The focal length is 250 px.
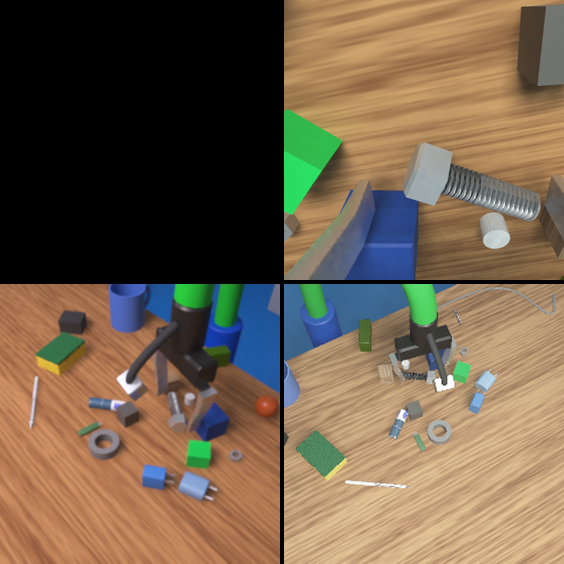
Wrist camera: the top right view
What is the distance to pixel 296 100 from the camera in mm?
145

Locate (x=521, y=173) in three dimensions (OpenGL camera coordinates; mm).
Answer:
(66, -23, -162)

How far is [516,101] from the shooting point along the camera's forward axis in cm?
13.9

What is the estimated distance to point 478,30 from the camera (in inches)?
4.81

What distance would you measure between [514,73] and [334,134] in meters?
0.110

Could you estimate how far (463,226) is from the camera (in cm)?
18.7

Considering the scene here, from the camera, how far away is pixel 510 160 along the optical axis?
157 mm

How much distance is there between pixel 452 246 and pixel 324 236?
123 mm

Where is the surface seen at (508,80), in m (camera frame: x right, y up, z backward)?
(0.047, 0.033, -0.133)

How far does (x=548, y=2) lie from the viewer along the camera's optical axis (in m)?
0.114

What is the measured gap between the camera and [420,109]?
0.472 feet

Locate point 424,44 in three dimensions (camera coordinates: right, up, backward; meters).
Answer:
(0.000, 0.049, -0.127)

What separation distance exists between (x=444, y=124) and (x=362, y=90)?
50 millimetres

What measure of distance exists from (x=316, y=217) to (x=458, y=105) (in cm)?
13.1

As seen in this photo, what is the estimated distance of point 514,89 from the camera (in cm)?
13.5

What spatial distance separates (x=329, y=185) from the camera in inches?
6.80
